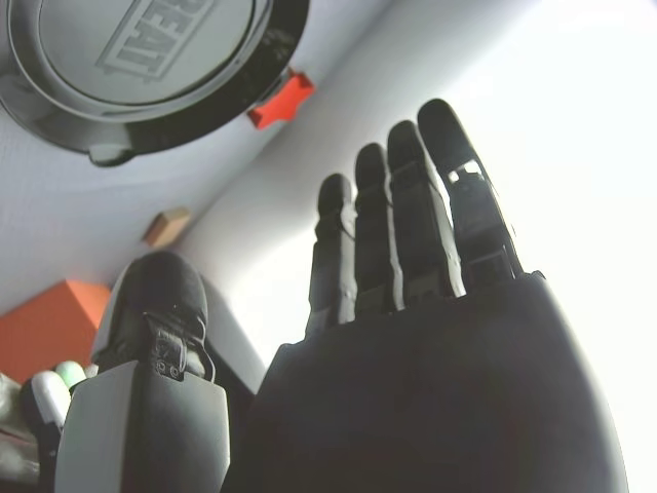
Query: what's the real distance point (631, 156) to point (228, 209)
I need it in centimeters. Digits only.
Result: 41.3
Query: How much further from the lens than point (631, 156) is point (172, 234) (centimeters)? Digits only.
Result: 8.9
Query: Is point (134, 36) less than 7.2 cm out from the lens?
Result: No.
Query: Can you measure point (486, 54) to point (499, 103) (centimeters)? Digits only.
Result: 4.1
